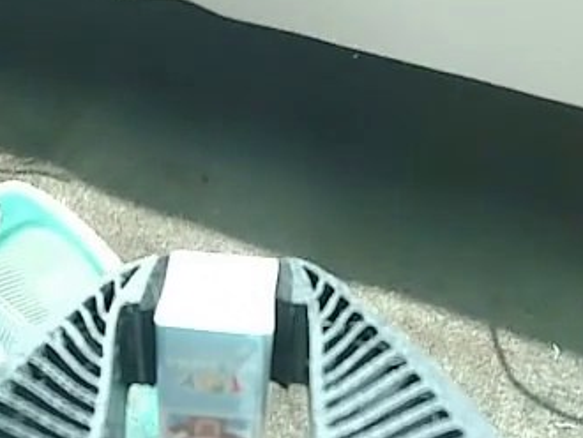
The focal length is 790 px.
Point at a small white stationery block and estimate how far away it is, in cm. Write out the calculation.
Position in the image: (214, 385)
Edge pixels: (157, 414), (263, 422)
Size in the image = √((263 - 157)² + (422 - 414)²) = 106 px
Physical size ≈ 1.6 cm
Distance = focal length · physical size / size in the image = 790 · 1.6 / 106 = 11.9 cm
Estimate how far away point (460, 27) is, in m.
0.49
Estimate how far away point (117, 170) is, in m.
0.48
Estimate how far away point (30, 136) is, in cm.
49.9
